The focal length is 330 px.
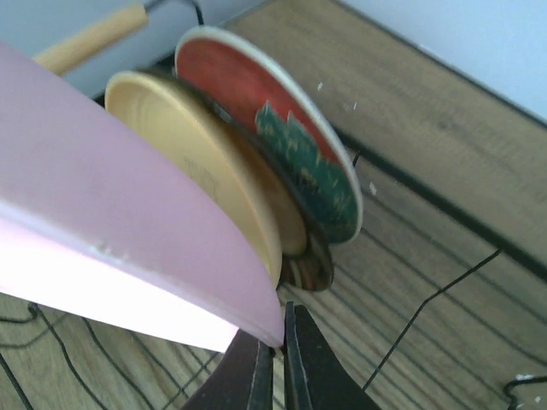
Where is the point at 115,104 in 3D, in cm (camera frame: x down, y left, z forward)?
(-7.6, 11.8, 25.1)

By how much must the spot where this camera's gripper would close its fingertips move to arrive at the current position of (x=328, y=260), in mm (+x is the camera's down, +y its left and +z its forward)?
(3, -36, 128)

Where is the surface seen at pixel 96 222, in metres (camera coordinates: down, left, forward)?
(0.003, 0.027, 0.051)

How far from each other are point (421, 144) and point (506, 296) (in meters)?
0.20

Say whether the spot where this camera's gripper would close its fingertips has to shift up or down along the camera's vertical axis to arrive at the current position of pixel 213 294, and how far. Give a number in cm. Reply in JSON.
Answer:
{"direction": "up", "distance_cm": 1.8}

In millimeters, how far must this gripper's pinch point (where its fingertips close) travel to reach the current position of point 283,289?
261

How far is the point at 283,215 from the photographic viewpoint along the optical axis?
228mm

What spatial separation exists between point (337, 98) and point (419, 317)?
0.31 meters

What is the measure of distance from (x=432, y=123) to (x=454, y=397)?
0.33m

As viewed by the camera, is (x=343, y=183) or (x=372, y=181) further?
(x=372, y=181)

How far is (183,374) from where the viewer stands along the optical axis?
31.6 cm

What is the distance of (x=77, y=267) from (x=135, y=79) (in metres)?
0.12

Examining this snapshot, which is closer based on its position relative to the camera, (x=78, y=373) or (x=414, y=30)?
(x=78, y=373)

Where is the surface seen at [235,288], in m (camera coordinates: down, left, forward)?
(0.017, 0.008, 0.070)

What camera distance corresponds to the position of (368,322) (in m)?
0.33

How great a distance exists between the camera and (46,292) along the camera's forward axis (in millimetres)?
163

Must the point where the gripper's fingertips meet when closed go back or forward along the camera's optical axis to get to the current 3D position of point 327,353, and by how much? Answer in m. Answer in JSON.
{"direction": "back", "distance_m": 0.030}

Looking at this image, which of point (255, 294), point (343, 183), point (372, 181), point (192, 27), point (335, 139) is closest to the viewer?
point (255, 294)

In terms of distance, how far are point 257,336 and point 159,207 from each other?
0.115 ft

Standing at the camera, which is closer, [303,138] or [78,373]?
[303,138]

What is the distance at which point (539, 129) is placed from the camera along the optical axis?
1.434 feet

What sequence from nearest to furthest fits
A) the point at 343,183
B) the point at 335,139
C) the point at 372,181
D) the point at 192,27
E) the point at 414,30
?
the point at 335,139
the point at 343,183
the point at 372,181
the point at 414,30
the point at 192,27

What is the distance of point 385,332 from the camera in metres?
0.33

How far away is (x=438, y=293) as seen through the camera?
1.121 feet

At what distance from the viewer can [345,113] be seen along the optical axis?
18.19 inches

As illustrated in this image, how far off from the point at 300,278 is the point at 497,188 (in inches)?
11.07

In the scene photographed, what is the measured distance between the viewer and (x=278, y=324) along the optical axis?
0.253 ft
